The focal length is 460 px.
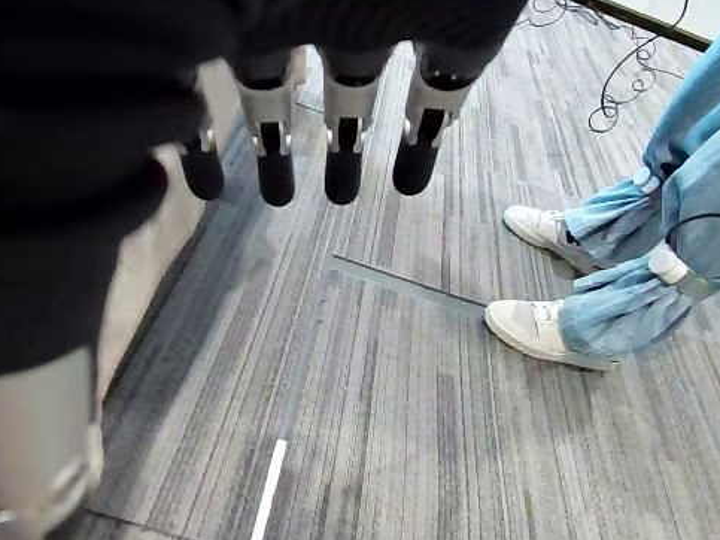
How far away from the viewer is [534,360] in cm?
81.6

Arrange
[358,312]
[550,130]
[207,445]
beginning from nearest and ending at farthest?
1. [207,445]
2. [358,312]
3. [550,130]

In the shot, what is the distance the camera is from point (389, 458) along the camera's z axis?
60.4 centimetres

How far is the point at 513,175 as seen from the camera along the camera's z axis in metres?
1.289

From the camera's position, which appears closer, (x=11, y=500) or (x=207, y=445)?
(x=11, y=500)

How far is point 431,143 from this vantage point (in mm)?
156

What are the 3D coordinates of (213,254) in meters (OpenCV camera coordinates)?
(-0.242, -0.025, 0.764)

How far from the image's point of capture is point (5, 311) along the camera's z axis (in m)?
0.052

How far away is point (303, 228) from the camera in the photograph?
880 mm

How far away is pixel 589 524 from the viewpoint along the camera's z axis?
2.039 ft

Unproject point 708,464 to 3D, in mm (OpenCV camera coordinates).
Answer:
(547, 307, 741)

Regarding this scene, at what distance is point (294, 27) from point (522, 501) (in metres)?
0.684

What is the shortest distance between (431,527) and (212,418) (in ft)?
0.984

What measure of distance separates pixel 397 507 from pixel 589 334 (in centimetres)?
45.5

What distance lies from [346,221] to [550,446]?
0.533 m

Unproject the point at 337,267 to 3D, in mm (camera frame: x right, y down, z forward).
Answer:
(-41, -3, 831)

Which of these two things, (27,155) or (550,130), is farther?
(550,130)

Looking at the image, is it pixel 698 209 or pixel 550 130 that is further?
pixel 550 130

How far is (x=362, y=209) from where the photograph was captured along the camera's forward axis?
98.0cm

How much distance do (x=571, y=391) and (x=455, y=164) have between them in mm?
667

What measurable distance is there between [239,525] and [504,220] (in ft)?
2.833

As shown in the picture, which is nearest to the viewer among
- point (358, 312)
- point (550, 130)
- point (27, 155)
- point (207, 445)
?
point (27, 155)

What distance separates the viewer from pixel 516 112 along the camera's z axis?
1626 millimetres
